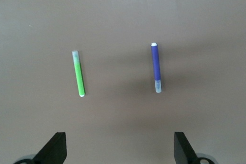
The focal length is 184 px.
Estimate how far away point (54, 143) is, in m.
0.130
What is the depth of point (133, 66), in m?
0.488
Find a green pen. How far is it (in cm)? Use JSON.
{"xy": [79, 73], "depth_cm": 50.8}
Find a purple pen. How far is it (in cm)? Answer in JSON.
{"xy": [156, 67], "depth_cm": 47.1}
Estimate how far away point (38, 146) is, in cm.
61.4
